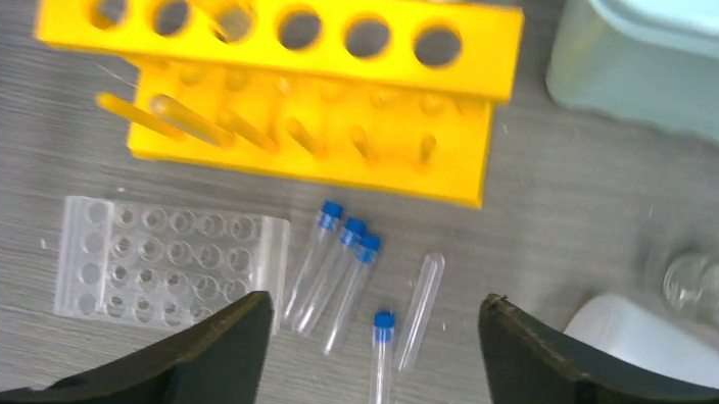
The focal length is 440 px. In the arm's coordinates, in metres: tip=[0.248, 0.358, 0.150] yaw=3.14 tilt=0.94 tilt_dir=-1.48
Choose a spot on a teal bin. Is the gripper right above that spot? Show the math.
Teal bin: at (697, 66)
Where the gripper would land: (401, 290)
Error right in the picture ≈ 0.126 m
Error up in the picture ≈ 0.091 m
Picture right, in the arm's axes = (cos(yaw), sin(yaw)) = (cos(3.14), sin(3.14)) = (-1.000, 0.002)
Picture up, in the arm's axes = (-sin(yaw), cos(yaw)) = (-0.002, -1.000)
Move = error right · picture right + error up · picture up = 0.126 · (-1.000, 0.002) + 0.091 · (-0.002, -1.000) = (-0.126, -0.091) m
Goal = tip + move = (0.248, 0.358) + (-0.126, -0.091) = (0.122, 0.267) m
Distance to move = √((-0.126)² + (-0.091)²) = 0.155 m
Lined up (within 0.02 m)? 0.155 ≥ 0.02, so no
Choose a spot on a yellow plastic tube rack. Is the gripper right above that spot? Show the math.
Yellow plastic tube rack: at (270, 101)
Where the gripper would land: (401, 290)
Error right in the picture ≈ -0.081 m
Error up in the picture ≈ 0.120 m
Picture right, in the arm's axes = (cos(yaw), sin(yaw)) = (cos(3.14), sin(3.14)) = (-1.000, 0.002)
Picture up, in the arm's axes = (-sin(yaw), cos(yaw)) = (-0.002, -1.000)
Move = error right · picture right + error up · picture up = -0.081 · (-1.000, 0.002) + 0.120 · (-0.002, -1.000) = (0.081, -0.120) m
Goal = tip + move = (0.248, 0.358) + (0.081, -0.120) = (0.329, 0.238) m
Distance to move = √(0.081² + (-0.120)²) = 0.145 m
Lined up (within 0.02 m)? 0.145 ≥ 0.02, so no
